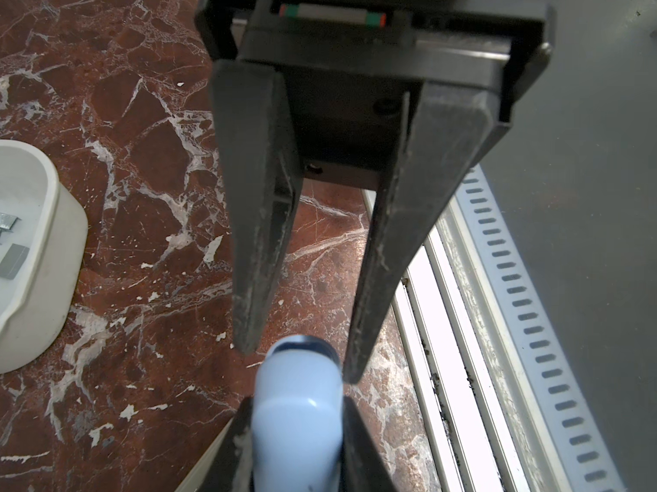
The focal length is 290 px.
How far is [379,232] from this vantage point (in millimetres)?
80

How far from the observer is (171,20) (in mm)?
364

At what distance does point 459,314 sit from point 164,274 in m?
0.261

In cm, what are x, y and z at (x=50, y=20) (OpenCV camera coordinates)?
(-35.5, -26.8, 33.8)

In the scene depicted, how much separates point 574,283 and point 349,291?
20.9 cm

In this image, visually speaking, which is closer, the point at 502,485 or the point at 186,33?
the point at 502,485

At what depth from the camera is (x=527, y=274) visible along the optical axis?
0.949 ft

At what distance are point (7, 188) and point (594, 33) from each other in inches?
28.32

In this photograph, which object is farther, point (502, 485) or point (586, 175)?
point (586, 175)

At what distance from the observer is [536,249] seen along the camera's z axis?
301 millimetres

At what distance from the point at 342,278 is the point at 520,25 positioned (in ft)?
0.673

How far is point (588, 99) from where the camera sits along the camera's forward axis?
0.390 meters

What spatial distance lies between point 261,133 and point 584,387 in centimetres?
31.7

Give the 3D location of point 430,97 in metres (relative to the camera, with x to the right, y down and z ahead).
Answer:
(0.025, -0.034, 0.075)

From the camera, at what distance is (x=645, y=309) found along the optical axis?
0.954 ft

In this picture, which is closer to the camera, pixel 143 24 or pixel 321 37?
pixel 321 37

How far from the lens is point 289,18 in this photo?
0.082 m

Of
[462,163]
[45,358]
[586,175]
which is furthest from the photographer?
[586,175]

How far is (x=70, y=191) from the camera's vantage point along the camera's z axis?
0.260 meters

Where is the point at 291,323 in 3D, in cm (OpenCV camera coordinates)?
(-3.3, 6.1, 24.4)

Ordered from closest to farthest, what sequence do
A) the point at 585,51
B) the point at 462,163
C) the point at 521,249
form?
the point at 462,163 → the point at 521,249 → the point at 585,51

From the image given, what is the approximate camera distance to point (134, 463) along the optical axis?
0.633 feet

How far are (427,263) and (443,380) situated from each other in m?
0.095
